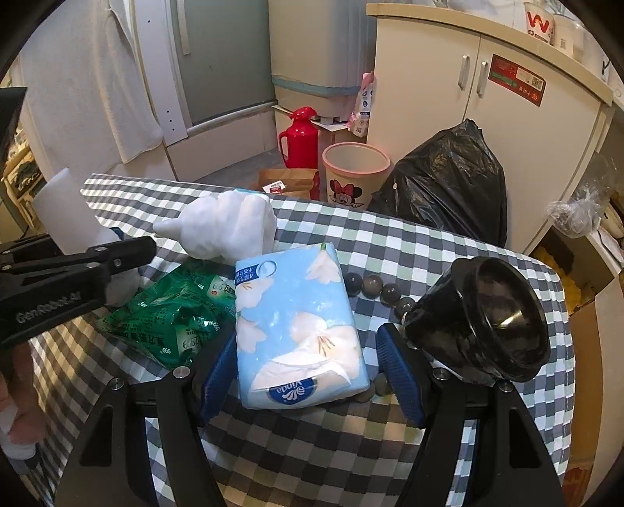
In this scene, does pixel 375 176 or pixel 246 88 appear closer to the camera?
pixel 375 176

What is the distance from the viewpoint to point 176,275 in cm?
12.7

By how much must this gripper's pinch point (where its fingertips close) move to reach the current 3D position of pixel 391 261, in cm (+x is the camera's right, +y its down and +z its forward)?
(4.9, -3.7, 1.7)

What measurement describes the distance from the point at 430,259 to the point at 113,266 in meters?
0.19

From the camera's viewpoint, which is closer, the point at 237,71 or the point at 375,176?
the point at 375,176

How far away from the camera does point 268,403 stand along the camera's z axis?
79mm

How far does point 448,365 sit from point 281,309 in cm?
8.9

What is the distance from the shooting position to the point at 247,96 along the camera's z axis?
0.96 m

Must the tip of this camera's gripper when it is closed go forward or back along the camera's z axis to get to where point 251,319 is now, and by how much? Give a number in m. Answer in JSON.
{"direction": "back", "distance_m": 0.031}

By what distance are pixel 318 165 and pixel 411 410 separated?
0.95 metres

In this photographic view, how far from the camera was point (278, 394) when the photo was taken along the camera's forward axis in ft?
0.26

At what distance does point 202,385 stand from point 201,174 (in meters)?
1.28

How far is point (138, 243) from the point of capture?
0.12m

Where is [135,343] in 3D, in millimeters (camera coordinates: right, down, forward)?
(-89, 41, 93)

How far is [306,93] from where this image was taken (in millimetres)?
775

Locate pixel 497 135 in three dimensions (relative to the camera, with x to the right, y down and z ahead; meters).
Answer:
(0.468, -0.317, 0.407)

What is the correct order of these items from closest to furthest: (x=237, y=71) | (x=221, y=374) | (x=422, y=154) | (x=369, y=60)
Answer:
(x=221, y=374) → (x=422, y=154) → (x=369, y=60) → (x=237, y=71)

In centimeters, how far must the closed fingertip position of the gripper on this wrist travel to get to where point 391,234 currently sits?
8.1

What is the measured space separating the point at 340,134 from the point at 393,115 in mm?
240

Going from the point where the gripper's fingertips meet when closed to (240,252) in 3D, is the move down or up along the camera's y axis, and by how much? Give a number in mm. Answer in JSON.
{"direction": "up", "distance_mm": 42}

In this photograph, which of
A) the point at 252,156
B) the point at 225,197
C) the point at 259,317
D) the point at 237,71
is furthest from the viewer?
the point at 252,156

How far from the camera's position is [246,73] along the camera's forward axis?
2.825 ft

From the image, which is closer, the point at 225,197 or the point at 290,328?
the point at 290,328

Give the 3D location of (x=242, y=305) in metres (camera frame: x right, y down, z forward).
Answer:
(-0.030, 0.019, 0.102)

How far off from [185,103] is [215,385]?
3.926 feet

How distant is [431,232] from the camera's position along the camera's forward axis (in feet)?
0.52

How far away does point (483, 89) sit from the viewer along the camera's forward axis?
36.2 centimetres
